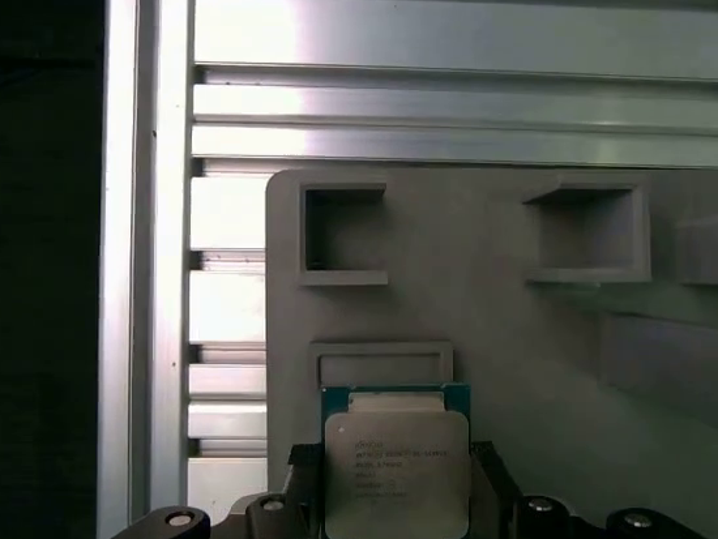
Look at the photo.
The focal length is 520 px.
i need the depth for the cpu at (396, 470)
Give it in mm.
151 mm
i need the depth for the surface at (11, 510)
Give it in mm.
1030 mm
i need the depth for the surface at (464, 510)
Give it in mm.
151 mm
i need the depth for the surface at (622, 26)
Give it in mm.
227 mm
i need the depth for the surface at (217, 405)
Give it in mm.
223 mm
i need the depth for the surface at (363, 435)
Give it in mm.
151 mm
